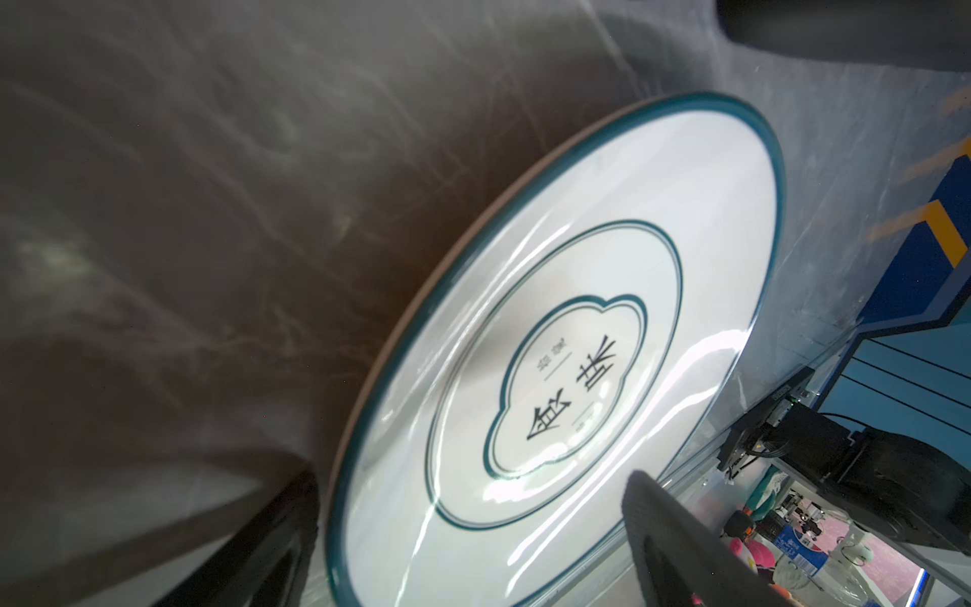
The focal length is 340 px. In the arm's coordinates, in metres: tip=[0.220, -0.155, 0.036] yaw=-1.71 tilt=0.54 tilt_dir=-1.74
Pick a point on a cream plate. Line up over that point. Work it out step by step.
Cream plate: at (558, 359)
Where the gripper would land: (454, 456)
Offset right in the picture ≈ 0.042 m
Offset up in the picture ≈ 0.017 m
Picture right, in the arm's axes = (cos(yaw), sin(yaw)) = (cos(-1.71), sin(-1.71)) = (-0.139, -0.990)
Picture up, in the arm's axes = (-sin(yaw), cos(yaw)) = (0.990, -0.139)
Move = offset right * picture right + offset up * picture up = 0.042 * (-0.139, -0.990) + 0.017 * (0.990, -0.139) = (0.011, -0.044) m
Goal = tip + move = (0.220, -0.155) + (0.011, -0.044) = (0.231, -0.199) m
Length of the move = sqrt(0.011^2 + (-0.044)^2) = 0.045 m
Lined up already (within 0.02 m)? 0.045 >= 0.02, so no
